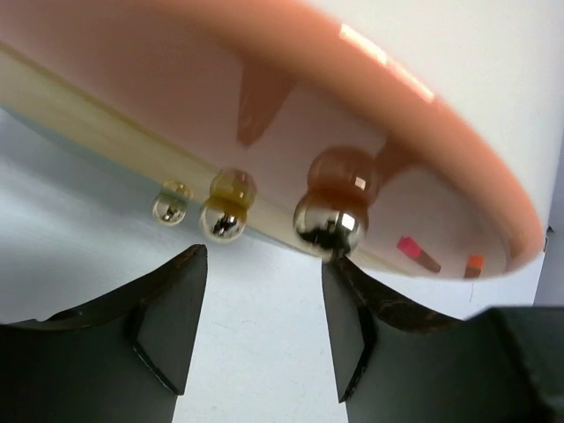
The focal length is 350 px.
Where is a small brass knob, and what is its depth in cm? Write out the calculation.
Location: (227, 213)
Endpoints: (208, 199), (245, 212)
Apparent span = sqrt((245 - 208)^2 + (212 - 199)^2) = 39 px
Physical span ≈ 1.9 cm
Depth = focal length * physical span / apparent span = 350 * 1.9 / 39 = 17.1 cm
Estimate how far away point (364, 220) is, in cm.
10.4
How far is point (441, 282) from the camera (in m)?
0.529
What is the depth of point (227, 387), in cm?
32.9
